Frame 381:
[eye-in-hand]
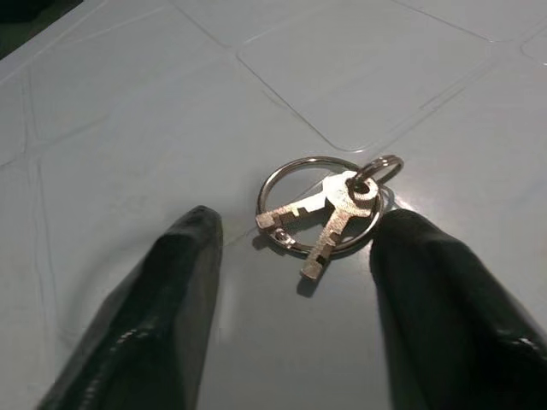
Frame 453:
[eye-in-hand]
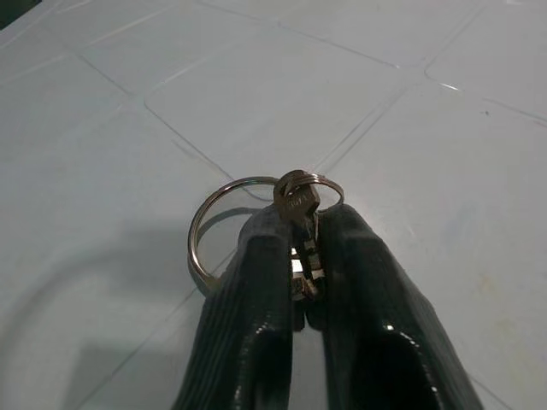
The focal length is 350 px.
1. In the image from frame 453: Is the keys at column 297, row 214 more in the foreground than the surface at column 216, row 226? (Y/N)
Y
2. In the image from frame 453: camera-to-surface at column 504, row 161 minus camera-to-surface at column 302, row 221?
By about 0.045 m.
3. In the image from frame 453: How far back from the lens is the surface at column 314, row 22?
Estimated at 0.255 m.
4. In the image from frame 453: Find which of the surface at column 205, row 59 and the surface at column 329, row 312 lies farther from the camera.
I'd go with the surface at column 205, row 59.
